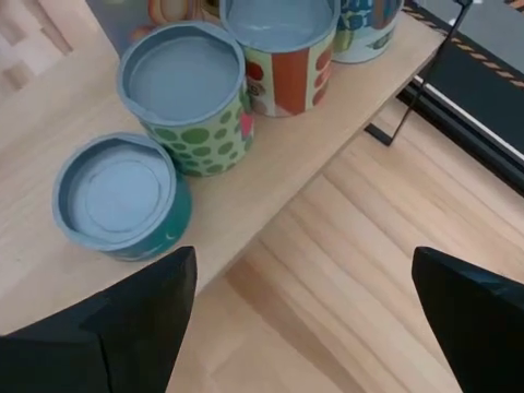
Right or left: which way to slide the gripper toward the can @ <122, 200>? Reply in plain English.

Aligning the TCP with the can @ <122, 200> requires a shift to the left.

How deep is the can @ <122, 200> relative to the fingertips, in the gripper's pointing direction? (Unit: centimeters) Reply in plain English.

Ignoring sideways offset, the can @ <122, 200> is ahead of the fingertips along the approach axis by 7.7 cm.

